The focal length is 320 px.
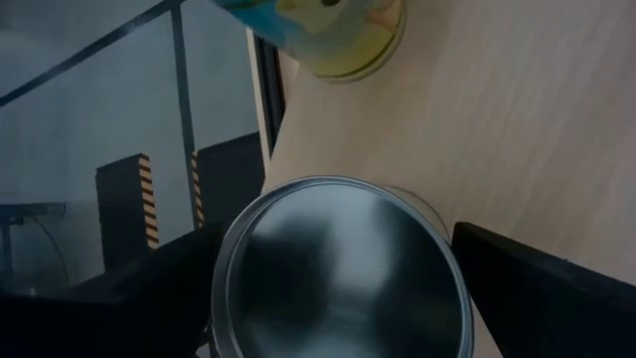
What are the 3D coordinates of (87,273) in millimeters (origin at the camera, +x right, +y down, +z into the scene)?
(-1461, 581, 2000)

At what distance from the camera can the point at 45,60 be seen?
2.240 m

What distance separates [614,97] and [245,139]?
4.465 ft

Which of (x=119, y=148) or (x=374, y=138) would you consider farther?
(x=119, y=148)

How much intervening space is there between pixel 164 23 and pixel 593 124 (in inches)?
80.16

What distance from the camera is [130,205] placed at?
1826mm

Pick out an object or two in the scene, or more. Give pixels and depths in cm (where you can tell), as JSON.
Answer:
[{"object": "silvery-topped can", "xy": [343, 273]}, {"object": "shelf board", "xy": [517, 119], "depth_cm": 14.4}]

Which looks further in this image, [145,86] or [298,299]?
[145,86]

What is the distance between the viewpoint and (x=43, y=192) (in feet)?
7.314

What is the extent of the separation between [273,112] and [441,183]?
249 mm

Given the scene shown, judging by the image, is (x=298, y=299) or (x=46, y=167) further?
(x=46, y=167)

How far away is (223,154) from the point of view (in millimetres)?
1455

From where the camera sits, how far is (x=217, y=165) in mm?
1473

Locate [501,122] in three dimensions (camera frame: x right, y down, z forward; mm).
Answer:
(83, -27, 146)

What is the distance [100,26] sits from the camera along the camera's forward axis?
1.970 metres

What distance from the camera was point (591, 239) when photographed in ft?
0.432

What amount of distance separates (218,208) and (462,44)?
1425 millimetres

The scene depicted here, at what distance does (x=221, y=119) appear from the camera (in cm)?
153.4
